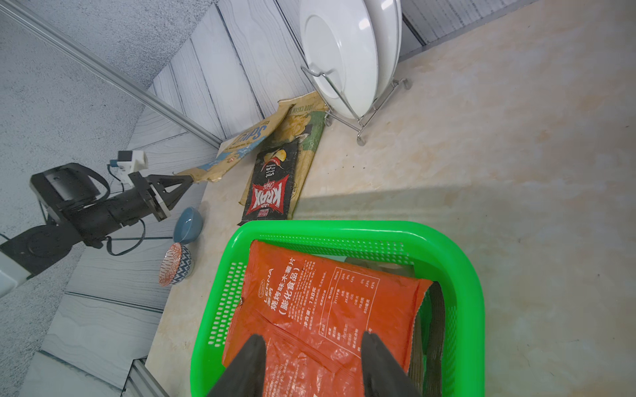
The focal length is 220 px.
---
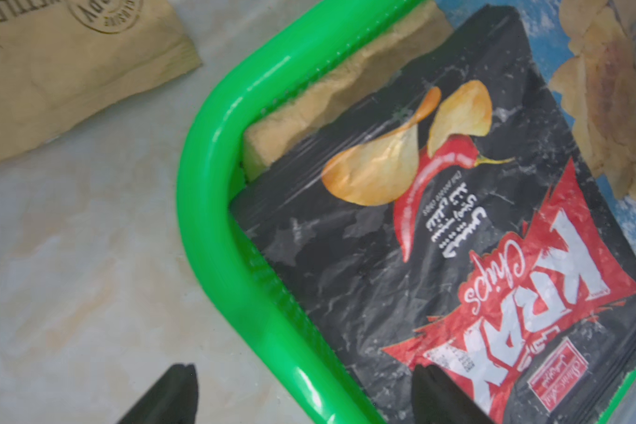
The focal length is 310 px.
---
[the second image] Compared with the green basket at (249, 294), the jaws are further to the right in the image.
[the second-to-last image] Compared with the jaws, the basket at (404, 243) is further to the right in the image.
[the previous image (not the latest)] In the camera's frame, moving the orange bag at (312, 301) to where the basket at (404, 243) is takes 3.7 in right, 2.7 in up and 1.5 in back.
